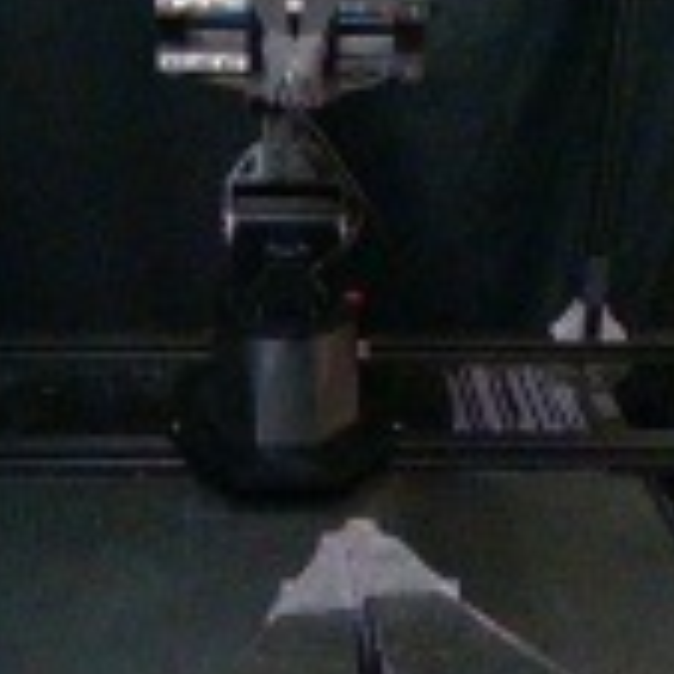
[INFO] further back: the spot at <432, 301> or the spot at <86, 450>: The spot at <432, 301>.
[INFO] the spot at <158, 581> range from camera: 26.5 inches.
[INFO] camera range to the spot at <205, 187>: 41.6 inches.
[INFO] the spot at <331, 480> vs the spot at <205, 223> nearer: The spot at <331, 480>.
[INFO] camera range to the spot at <164, 181>: 41.4 inches.
